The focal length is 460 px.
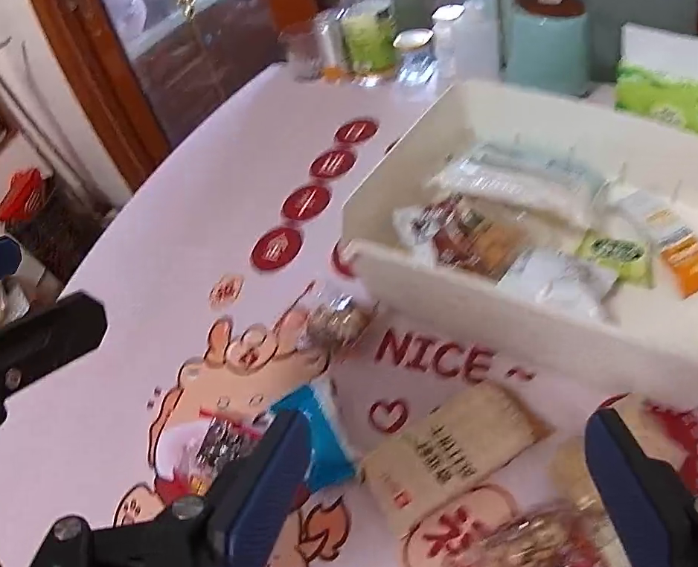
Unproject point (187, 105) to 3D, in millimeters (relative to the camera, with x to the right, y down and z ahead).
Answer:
(-434, -448, 1058)

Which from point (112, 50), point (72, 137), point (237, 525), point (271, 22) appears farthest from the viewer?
point (72, 137)

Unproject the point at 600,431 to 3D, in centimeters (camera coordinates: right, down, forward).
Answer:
(5.7, 3.5, 9.0)

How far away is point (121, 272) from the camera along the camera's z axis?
1.696 ft

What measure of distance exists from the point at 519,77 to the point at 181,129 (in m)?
0.942

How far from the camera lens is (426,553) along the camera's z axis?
25.8 cm

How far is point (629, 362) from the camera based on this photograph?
0.800 feet

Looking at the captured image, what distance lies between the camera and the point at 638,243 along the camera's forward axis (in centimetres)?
34.5

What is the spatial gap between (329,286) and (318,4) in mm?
528

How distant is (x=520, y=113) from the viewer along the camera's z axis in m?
0.414

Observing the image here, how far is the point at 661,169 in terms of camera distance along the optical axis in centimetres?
35.3

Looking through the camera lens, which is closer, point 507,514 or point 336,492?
point 507,514

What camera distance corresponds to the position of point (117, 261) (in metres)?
0.533

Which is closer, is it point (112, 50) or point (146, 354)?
point (146, 354)

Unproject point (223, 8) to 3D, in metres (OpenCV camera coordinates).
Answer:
(-0.286, -0.553, 0.789)

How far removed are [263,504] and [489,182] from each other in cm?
34.2

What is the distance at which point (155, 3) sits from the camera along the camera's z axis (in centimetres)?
83.3

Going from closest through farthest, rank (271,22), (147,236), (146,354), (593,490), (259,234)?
(593,490) → (146,354) → (259,234) → (147,236) → (271,22)

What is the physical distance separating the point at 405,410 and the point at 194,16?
0.916m

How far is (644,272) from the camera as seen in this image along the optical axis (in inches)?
12.46

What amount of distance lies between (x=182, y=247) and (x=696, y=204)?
56.1 cm

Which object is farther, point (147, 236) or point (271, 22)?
point (271, 22)

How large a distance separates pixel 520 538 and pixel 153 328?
0.388m
